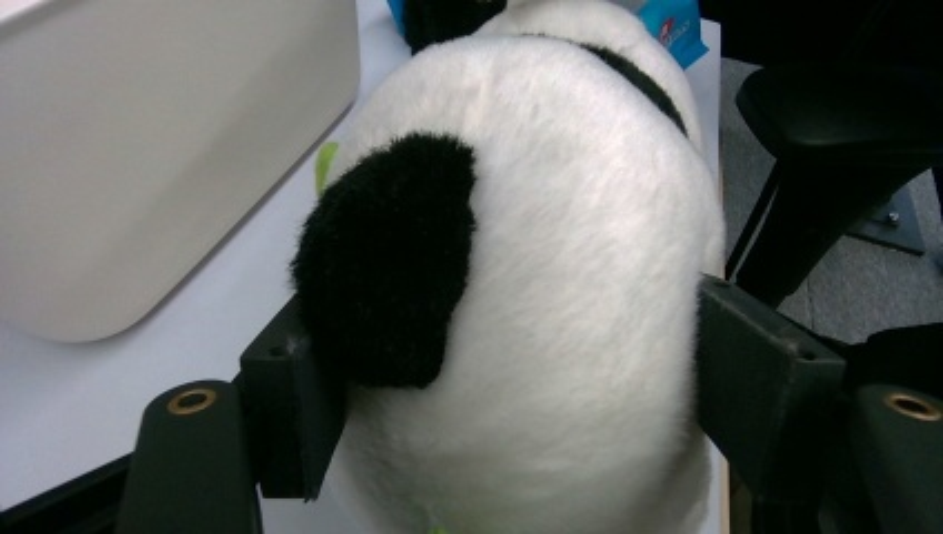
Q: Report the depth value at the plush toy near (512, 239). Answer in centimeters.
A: Around 7.8 cm.
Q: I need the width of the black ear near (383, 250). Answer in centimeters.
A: Around 2.7 cm.
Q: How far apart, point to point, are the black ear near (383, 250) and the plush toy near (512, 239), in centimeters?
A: Around 2.1 cm.
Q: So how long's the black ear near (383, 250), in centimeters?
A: Around 4.0 cm.
